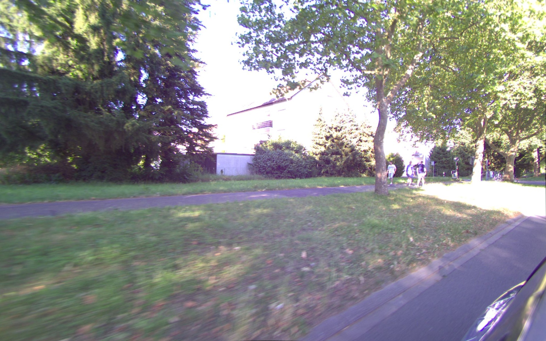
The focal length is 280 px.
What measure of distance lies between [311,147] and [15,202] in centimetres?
2919

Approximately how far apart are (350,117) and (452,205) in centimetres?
2922

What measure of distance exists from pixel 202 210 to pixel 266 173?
21.4m

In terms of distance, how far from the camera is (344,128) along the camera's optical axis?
120 ft

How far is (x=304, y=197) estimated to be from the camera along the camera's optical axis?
10.0 metres

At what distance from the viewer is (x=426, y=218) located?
737 cm

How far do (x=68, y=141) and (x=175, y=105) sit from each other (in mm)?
8210

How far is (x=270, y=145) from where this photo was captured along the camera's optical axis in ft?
95.8

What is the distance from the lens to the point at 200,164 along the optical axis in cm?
2757

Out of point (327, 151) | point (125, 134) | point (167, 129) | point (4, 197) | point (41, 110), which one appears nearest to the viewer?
point (4, 197)

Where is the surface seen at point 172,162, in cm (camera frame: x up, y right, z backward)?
(31, -714, -2084)

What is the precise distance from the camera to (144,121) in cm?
1520

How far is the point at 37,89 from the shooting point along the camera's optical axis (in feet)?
43.5

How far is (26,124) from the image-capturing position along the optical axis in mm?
14153

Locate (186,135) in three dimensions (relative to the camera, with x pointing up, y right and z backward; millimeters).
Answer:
(2057, -5540, -18761)

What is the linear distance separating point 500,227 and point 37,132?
18.2 m

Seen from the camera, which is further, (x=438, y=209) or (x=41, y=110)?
(x=41, y=110)

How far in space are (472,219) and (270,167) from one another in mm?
20213

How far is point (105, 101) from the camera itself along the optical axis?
58.2 ft

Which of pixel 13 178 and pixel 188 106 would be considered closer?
pixel 13 178

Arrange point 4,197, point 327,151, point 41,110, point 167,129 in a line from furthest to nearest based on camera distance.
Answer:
point 327,151 → point 167,129 → point 41,110 → point 4,197

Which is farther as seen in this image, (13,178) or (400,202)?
(13,178)

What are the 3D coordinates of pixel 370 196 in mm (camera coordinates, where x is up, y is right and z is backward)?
(-1117, 4048, -11264)
